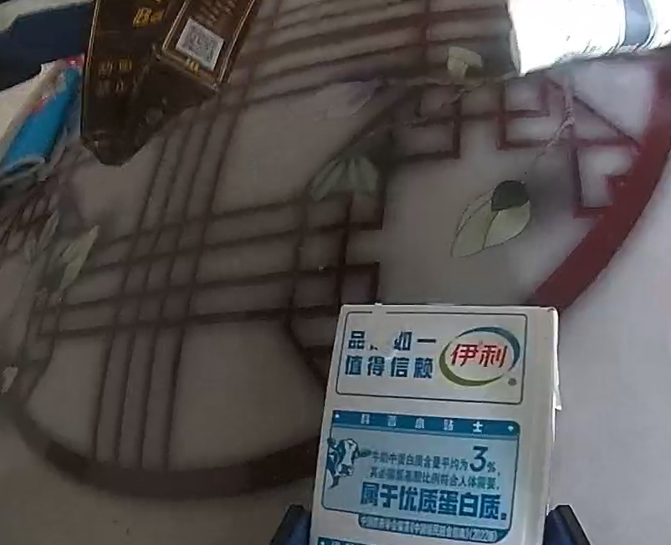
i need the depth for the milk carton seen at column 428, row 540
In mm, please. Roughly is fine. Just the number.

92

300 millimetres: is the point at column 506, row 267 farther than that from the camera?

Nope

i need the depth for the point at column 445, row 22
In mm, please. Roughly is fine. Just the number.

219

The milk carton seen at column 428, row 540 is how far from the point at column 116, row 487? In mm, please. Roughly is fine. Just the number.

144

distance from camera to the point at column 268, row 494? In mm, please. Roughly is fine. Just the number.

154

